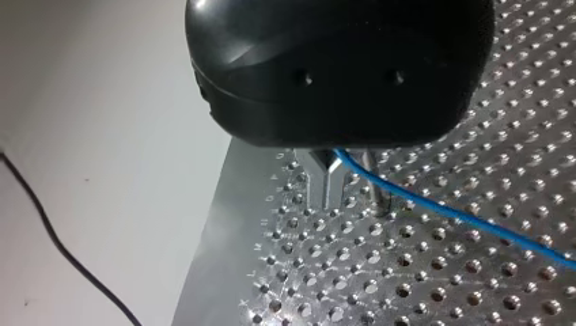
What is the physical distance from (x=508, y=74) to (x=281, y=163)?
0.625 feet

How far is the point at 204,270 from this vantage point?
0.299 metres

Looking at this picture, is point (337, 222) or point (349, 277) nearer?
point (349, 277)

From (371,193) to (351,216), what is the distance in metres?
0.022

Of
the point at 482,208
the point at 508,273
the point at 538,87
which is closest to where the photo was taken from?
the point at 508,273

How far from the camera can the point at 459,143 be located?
30.2 centimetres

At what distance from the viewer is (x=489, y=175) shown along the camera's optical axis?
0.282m

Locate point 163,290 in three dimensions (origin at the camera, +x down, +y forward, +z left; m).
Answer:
(0.090, 0.318, 0.098)

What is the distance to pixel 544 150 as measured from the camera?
282 millimetres

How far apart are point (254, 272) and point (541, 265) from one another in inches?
7.05

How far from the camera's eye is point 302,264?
285mm

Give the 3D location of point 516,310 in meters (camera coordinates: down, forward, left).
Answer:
(0.078, 0.234, -0.127)

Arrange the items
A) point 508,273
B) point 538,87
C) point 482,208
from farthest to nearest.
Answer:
point 538,87 → point 482,208 → point 508,273

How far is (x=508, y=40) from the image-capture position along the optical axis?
342 mm

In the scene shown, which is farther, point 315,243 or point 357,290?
point 315,243

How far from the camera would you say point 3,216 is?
16.07 inches

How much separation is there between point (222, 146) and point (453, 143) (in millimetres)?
200

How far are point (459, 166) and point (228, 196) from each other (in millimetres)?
174

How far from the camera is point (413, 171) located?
0.980 ft

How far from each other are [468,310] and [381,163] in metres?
0.116

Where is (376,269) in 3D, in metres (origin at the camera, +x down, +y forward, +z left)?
(0.063, 0.268, -0.055)

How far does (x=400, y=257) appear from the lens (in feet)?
0.883
